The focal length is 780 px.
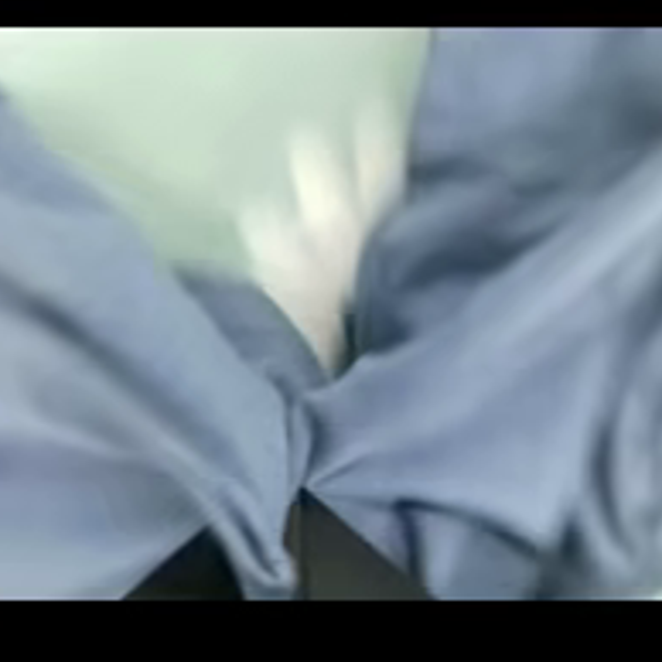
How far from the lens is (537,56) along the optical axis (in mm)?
240

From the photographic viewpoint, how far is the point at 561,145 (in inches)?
9.76

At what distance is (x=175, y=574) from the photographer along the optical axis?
13.7cm

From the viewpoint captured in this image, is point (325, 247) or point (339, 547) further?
point (325, 247)

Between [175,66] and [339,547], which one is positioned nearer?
[339,547]

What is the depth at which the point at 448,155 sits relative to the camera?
0.243 meters

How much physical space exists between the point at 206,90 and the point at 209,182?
0.087 feet

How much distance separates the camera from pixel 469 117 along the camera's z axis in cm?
24.2

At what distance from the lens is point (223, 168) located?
236 mm

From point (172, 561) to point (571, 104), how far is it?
183mm

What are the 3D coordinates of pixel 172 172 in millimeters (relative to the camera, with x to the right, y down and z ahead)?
(-48, -48, 235)

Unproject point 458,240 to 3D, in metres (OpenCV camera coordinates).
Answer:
(0.038, -0.027, 0.242)

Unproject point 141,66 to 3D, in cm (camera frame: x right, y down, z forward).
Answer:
(-5.4, -7.6, 22.3)

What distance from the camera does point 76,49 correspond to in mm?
221

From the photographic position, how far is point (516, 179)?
24.6 cm

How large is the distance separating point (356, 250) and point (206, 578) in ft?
0.437

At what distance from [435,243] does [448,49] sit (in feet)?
0.184

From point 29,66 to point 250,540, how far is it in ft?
0.496

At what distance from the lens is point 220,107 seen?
23.0 cm

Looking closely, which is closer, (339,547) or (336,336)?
(339,547)

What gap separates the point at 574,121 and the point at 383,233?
67 mm
